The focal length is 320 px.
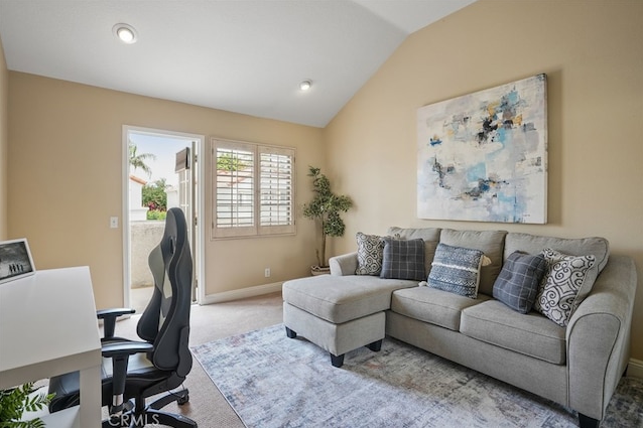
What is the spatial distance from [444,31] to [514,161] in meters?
1.57

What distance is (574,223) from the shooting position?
2510mm

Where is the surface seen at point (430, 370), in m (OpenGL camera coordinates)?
(0.80, -1.14, -2.32)

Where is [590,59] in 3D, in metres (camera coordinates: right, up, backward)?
(2.04, 1.17, -2.42)

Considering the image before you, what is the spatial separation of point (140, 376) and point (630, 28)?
3.67 meters

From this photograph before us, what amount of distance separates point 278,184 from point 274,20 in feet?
6.73

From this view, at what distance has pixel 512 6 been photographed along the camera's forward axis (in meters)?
2.79

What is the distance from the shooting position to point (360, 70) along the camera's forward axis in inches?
154

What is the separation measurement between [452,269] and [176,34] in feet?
10.2

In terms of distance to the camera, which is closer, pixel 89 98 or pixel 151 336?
pixel 151 336

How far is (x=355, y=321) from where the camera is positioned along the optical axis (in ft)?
7.99

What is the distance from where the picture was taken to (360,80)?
4082 millimetres

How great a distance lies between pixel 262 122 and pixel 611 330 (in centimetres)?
396

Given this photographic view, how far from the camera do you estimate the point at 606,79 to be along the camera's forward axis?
235cm

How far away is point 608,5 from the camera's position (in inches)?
91.1

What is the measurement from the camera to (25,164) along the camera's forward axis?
284cm

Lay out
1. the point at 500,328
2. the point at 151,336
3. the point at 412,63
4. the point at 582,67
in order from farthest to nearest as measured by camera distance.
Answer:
the point at 412,63, the point at 582,67, the point at 500,328, the point at 151,336

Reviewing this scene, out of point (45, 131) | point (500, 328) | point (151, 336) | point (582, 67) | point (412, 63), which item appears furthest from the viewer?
point (412, 63)

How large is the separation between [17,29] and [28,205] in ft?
4.72

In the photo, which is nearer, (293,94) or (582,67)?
(582,67)

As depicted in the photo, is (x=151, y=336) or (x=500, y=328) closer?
(x=151, y=336)

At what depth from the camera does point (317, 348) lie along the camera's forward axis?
268 cm

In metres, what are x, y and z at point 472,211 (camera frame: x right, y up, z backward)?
(1.46, 0.02, -3.09)
